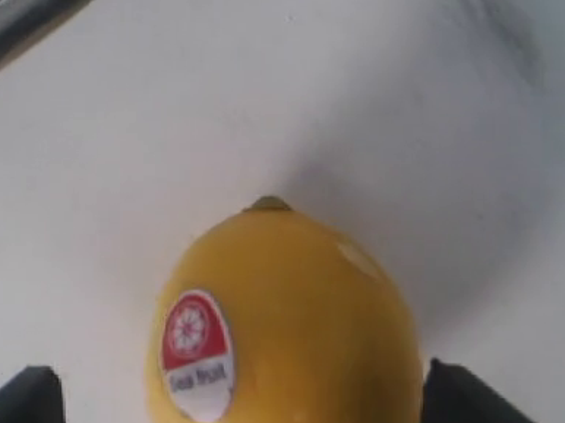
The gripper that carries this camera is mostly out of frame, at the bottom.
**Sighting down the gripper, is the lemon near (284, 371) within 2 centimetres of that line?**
Yep.

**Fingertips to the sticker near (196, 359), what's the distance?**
That's about 0.014 metres.

